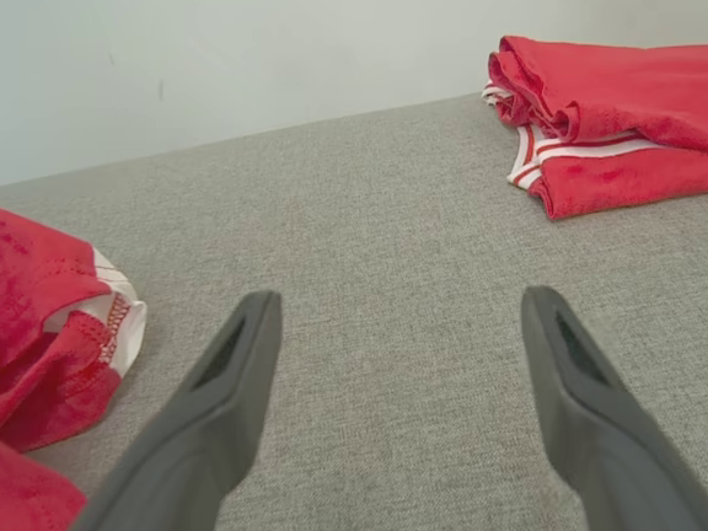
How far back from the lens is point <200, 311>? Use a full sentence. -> Seen from the camera, point <200, 311> lies at a depth of 25.6 cm.
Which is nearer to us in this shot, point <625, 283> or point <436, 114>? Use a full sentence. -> Between point <436, 114> and point <625, 283>, the nearer to the camera turns out to be point <625, 283>.
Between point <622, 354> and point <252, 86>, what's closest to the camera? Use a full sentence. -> Between point <622, 354> and point <252, 86>, the lens is nearest to point <622, 354>.
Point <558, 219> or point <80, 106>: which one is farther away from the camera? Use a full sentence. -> Of point <558, 219> and point <80, 106>, the one with the larger depth is point <80, 106>.
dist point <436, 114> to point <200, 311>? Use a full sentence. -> As the crow flies, point <436, 114> to point <200, 311> is 22.9 cm.
